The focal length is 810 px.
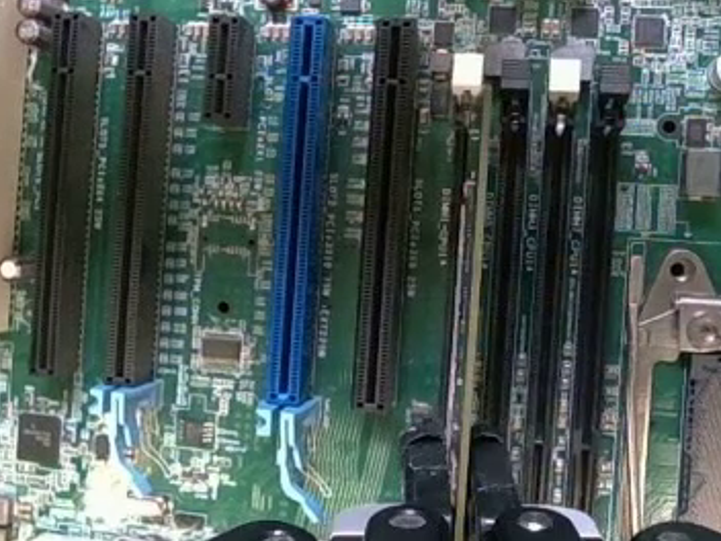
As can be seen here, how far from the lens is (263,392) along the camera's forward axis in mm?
199

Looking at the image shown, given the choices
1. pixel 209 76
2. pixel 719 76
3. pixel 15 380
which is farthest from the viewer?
pixel 15 380

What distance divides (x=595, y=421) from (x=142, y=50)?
137 millimetres

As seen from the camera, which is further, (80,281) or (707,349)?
(80,281)

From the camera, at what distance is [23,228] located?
0.683ft

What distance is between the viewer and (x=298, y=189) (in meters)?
0.187

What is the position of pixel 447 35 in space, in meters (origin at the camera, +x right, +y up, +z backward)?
(0.021, 0.055, -0.187)

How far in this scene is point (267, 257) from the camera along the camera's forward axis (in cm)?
19.8

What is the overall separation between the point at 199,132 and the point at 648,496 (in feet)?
0.447

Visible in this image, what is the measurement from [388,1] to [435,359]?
3.39 inches

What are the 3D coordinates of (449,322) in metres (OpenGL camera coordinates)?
(0.021, -0.012, -0.188)

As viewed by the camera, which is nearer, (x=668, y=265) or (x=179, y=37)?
(x=668, y=265)

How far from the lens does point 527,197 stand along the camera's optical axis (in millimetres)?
183

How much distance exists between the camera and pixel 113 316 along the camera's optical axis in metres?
0.196

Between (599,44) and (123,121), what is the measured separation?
0.375ft

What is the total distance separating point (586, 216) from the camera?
0.591ft

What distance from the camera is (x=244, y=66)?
0.193m

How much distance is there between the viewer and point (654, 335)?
0.586 feet

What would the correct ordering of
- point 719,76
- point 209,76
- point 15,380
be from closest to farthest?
point 719,76, point 209,76, point 15,380

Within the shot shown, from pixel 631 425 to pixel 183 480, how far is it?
108 mm

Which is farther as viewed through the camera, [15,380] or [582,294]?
[15,380]

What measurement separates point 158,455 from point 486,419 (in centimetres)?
8.2

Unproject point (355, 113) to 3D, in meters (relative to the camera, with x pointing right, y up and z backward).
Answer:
(-0.001, 0.038, -0.192)
